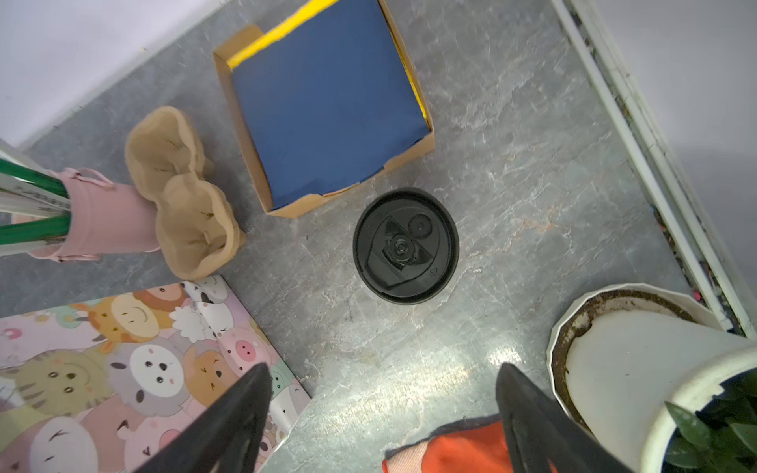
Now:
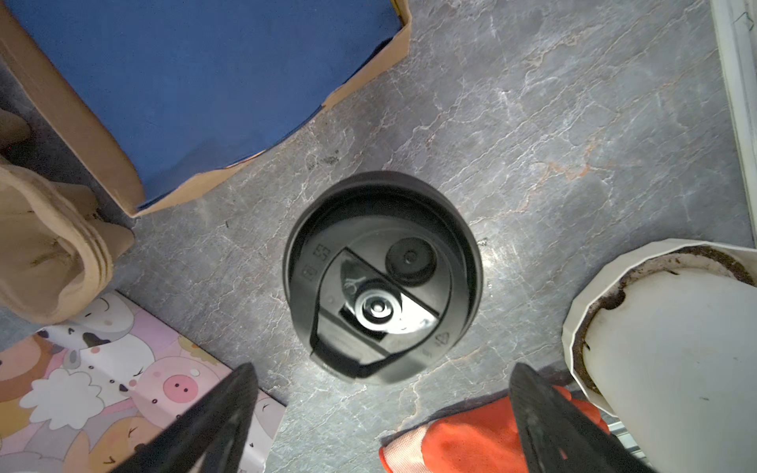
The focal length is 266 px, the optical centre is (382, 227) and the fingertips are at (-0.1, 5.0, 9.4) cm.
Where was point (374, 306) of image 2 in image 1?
[399, 246]
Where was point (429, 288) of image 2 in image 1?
[428, 241]
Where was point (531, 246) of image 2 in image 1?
[515, 278]
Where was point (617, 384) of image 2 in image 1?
[591, 404]
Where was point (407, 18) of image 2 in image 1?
[432, 129]
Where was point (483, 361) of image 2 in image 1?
[480, 379]
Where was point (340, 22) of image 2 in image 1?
[398, 129]
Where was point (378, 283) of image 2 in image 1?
[403, 235]
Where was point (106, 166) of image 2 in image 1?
[260, 186]
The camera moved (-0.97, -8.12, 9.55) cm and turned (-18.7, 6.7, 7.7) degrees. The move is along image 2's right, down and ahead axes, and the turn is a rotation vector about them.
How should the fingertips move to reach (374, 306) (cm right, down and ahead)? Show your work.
Same point in image 1: (399, 246)
Lens distortion: small
Corrected for the turn = (399, 246) rotated by (18.7, -6.7, -7.7) degrees = (364, 157)
Shift in y = 157 - 306 = -149 px
Pixels from centre = 157 - 227 = -70 px
Depth = (focal length · move down - pixels from centre · move ahead) / shift = (266 · (-8.12) - (-70) · 9.55) / (-149) = (-2159.92 - (-668.5)) / (-149) = -1491.42 / (-149) = 10.0 cm
Right of the camera ≈ -0.3 cm
Down from the camera ≈ 2.8 cm
From the fingertips = (right, down, depth) - fingertips = (-0.3, 2.8, 10.0) - (-0.1, 5.0, 9.4) = (-0.2, -2.2, 0.6) cm
Would closing now pinch that exact spot? no
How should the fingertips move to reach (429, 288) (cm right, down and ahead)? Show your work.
Same point in image 1: (428, 241)
Lens distortion: small
Corrected for the turn = (428, 241) rotated by (18.7, -6.7, -7.7) degrees = (393, 148)
Shift in y = 148 - 288 = -140 px
Pixels from centre = 148 - 227 = -79 px
Depth = (focal length · move down - pixels from centre · move ahead) / shift = (266 · (-8.12) - (-79) · 9.55) / (-140) = (-2159.92 - (-754.45)) / (-140) = -1405.47 / (-140) = 10.0 cm
Right of the camera = (x - centre x) · depth / focal length = (429 - 382) · 10.0 / 266 = 1.8 cm
Down from the camera = (y - centre y) · depth / focal length = (288 - 227) · 10.0 / 266 = 2.3 cm
From the fingertips = (right, down, depth) - fingertips = (1.8, 2.3, 10.0) - (-0.1, 5.0, 9.4) = (1.9, -2.7, 0.6) cm
Would closing now pinch that exact spot? no
